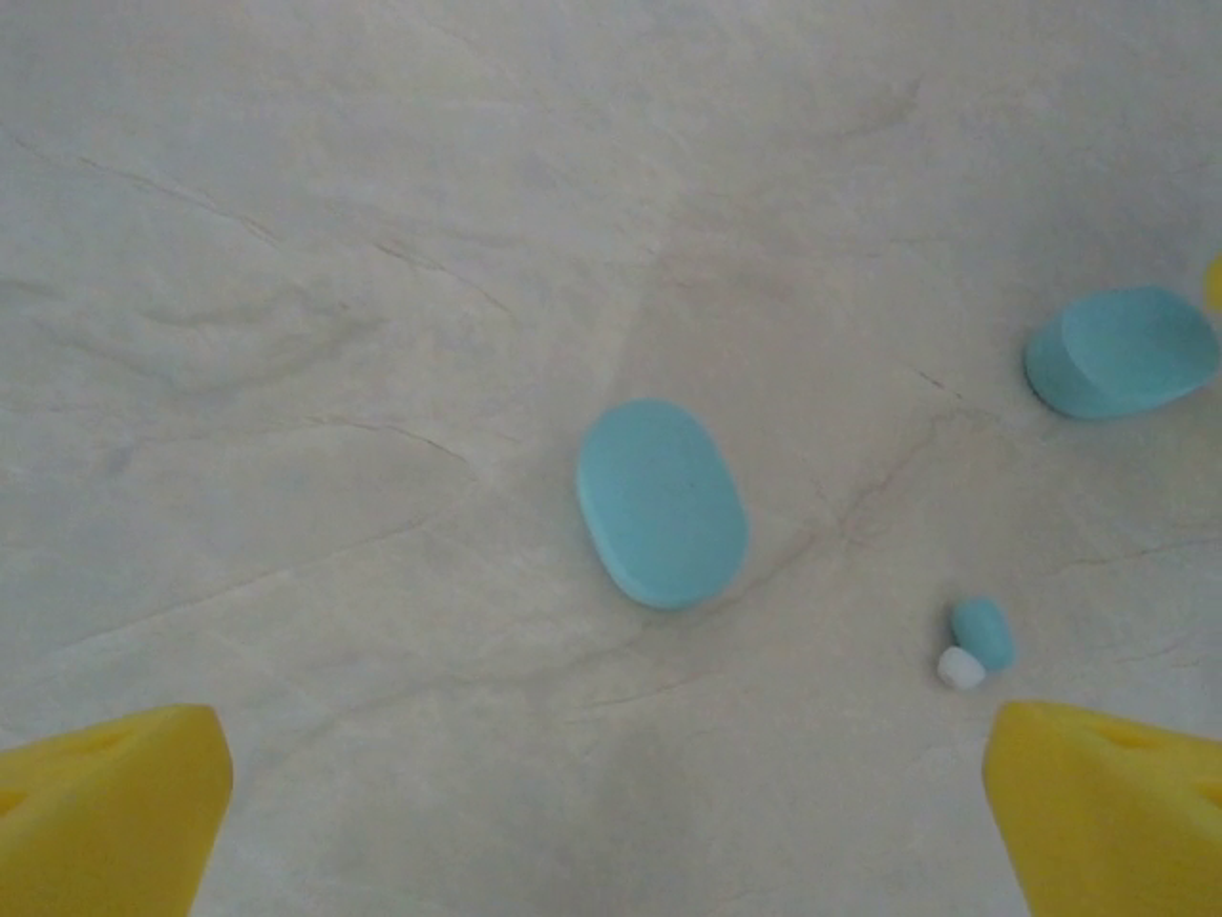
From the image, the width of the teal oval case at pixel <663, 514> is estimated at 4.2 cm.
